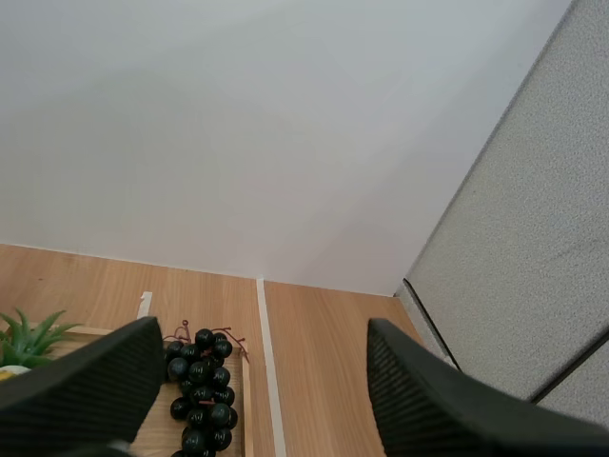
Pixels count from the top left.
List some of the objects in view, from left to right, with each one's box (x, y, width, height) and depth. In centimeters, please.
- green pineapple: [0, 308, 77, 60]; 33.0 cm
- wooden tray: [49, 327, 205, 130]; 35.2 cm
- black grape bunch: [165, 320, 82, 137]; 34.6 cm

